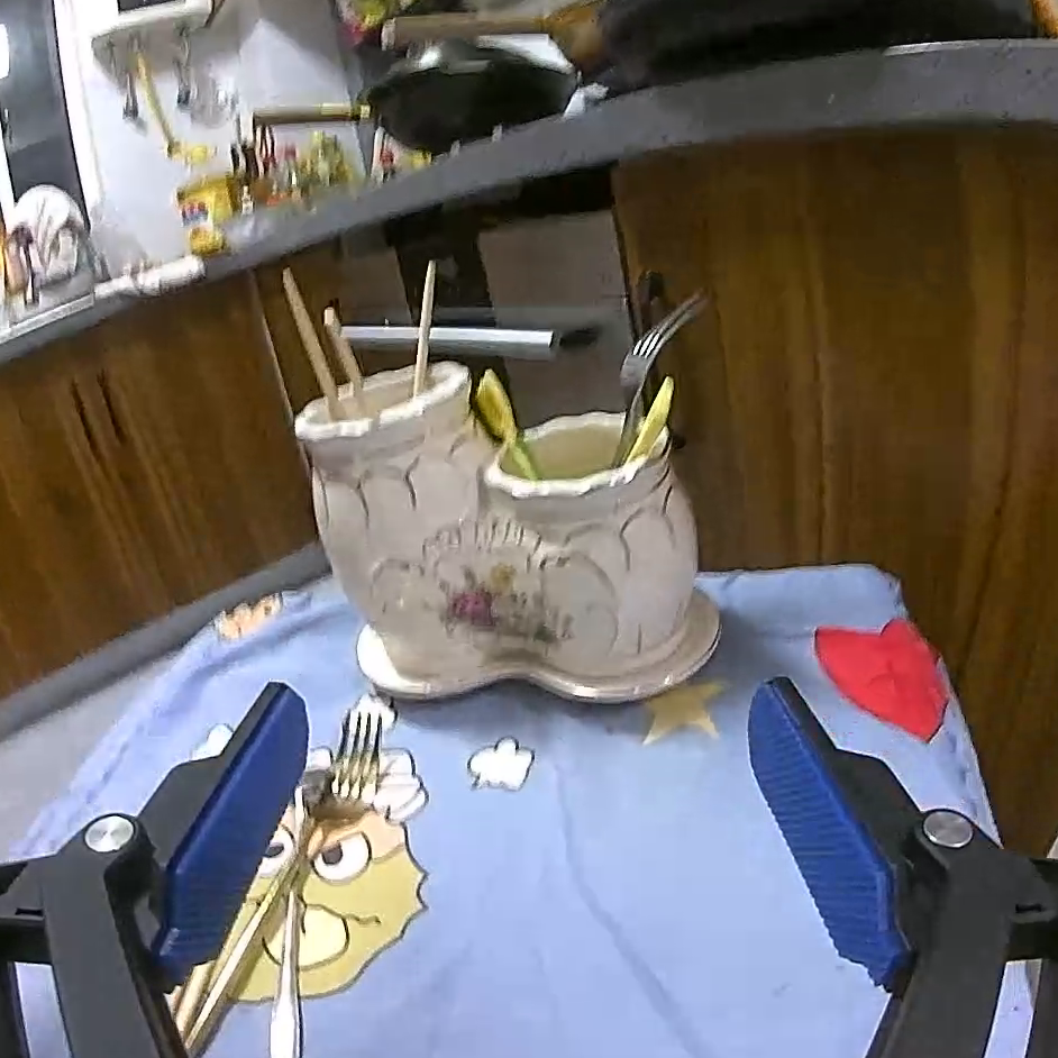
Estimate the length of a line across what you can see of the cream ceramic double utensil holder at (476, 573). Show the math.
True size ~ 15.9 cm
Opposite edges: (337, 578), (685, 493)
Apparent size = sqrt((685 - 337)**2 + (578 - 493)**2) = 358 px
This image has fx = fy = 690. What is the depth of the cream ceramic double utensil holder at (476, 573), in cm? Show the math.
Distance from the camera = focal length * true size / apparent size = 690 * 15.9 / 358 = 30.6 cm
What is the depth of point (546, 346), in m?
0.58
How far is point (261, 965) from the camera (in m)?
0.21
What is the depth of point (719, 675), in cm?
31.1
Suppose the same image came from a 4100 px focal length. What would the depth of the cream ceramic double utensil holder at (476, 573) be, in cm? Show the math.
Distance from the camera = focal length * true size / apparent size = 4100 * 15.9 / 358 = 182.1 cm
